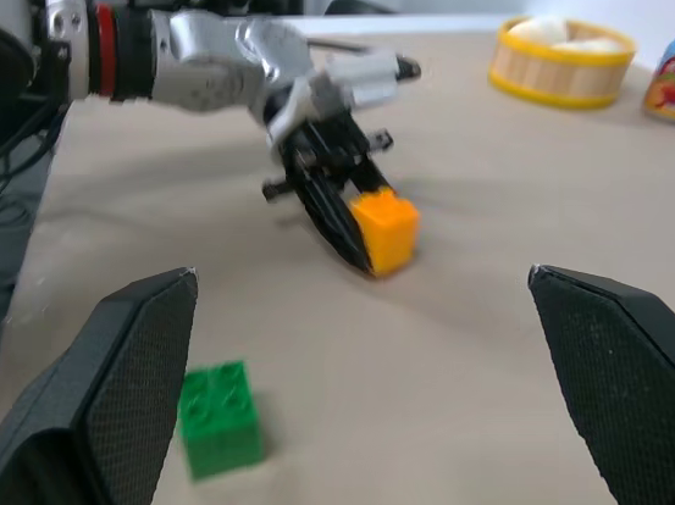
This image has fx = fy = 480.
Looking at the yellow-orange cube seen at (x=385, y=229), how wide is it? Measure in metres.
0.035 metres
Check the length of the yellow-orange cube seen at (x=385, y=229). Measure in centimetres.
5.1 centimetres
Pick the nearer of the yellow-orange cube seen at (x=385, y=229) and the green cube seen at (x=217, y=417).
the green cube
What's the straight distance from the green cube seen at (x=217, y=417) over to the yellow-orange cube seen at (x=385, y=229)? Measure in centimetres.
14.4 centimetres
